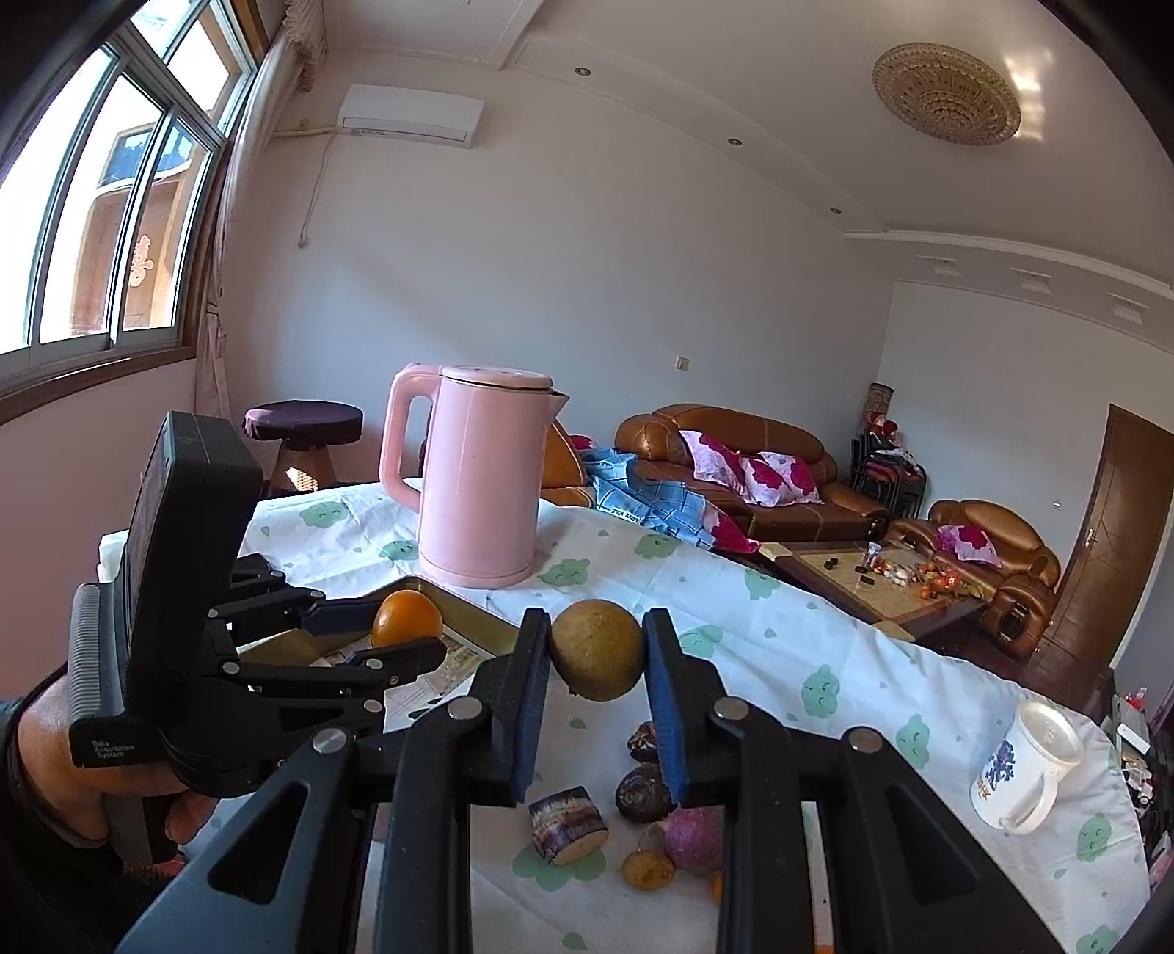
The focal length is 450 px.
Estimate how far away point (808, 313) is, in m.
3.26
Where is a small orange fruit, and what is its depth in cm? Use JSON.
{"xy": [405, 617], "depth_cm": 19.8}
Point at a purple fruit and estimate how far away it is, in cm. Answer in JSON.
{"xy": [695, 833], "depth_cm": 19.5}
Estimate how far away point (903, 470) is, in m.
3.25
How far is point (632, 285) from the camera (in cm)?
261.2
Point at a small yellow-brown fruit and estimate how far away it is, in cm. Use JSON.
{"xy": [596, 641], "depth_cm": 10.5}
